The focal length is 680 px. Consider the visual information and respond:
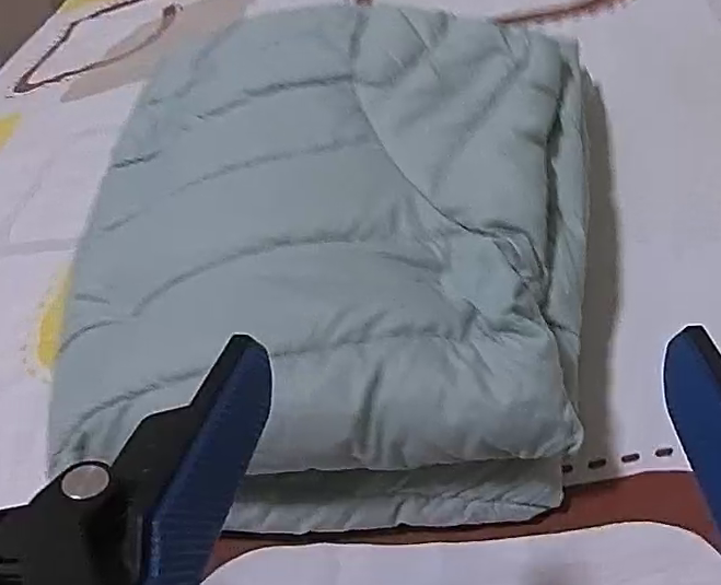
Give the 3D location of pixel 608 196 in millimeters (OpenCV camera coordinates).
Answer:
(122, -46, 313)

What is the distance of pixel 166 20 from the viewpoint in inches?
27.44

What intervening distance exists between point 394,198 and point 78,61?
0.609 metres

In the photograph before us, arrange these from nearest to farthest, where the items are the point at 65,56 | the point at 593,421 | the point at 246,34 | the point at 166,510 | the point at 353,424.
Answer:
the point at 166,510, the point at 353,424, the point at 593,421, the point at 246,34, the point at 65,56

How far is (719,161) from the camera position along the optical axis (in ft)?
0.978

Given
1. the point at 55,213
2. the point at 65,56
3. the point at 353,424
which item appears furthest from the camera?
the point at 65,56

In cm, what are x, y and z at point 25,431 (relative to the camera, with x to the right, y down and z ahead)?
(-18.5, 8.2, 33.4)

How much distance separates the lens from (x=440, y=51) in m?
0.317

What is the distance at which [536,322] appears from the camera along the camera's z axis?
21.1 centimetres

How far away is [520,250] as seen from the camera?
0.758ft

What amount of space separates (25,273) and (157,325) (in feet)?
0.792

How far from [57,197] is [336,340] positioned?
0.362m

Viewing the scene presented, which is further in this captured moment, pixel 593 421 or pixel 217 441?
pixel 593 421

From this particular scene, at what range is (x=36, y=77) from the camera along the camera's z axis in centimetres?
72.7

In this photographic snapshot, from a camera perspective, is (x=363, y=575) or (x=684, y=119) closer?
(x=363, y=575)

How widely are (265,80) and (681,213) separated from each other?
213 mm

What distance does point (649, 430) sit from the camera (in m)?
0.229

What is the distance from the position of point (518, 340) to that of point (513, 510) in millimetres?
61

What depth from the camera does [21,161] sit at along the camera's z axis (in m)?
0.560

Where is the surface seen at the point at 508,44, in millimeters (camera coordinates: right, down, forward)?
(73, -124, 316)

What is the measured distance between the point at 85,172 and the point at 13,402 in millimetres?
215

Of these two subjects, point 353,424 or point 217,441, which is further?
point 353,424

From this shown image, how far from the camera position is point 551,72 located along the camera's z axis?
29.8 centimetres
